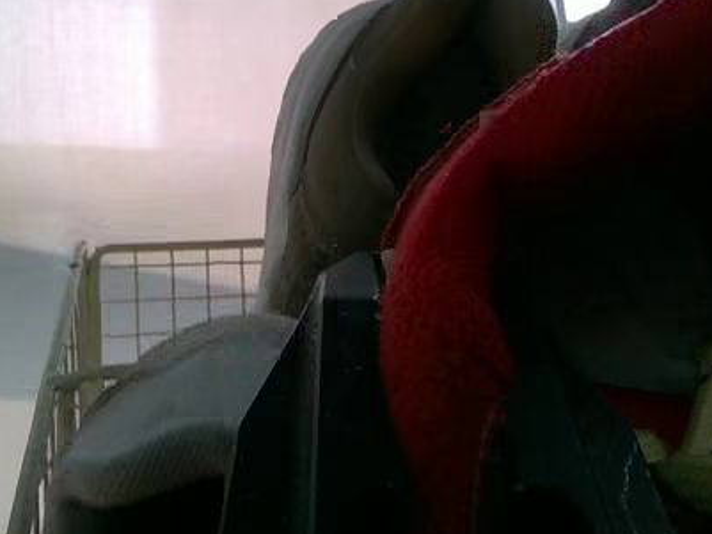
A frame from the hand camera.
Measured from the camera, point (664,15) is 0.069 m away.
The z-distance from the camera to point (281,431) is 0.064 m.
The scene depth at point (542,190) is 0.074 m.
Taking depth into account, point (664,15) and point (542,190) are 0.021 m apart.
Seen from the camera, point (615,135) lies at a depth of 0.070 m.
From where the picture was taken, point (451,332) is about 0.061 m away.
